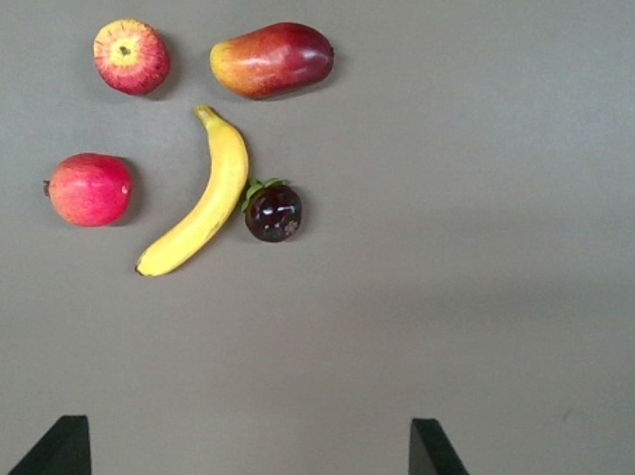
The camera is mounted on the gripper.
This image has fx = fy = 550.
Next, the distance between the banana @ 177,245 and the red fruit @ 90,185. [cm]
10.4 cm
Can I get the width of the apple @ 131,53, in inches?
2.7 in
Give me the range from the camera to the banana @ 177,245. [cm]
56.3 cm
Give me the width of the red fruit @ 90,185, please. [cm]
8.3 cm
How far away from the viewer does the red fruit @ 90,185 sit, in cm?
52.6 cm
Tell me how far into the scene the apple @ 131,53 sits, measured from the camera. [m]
0.511 m
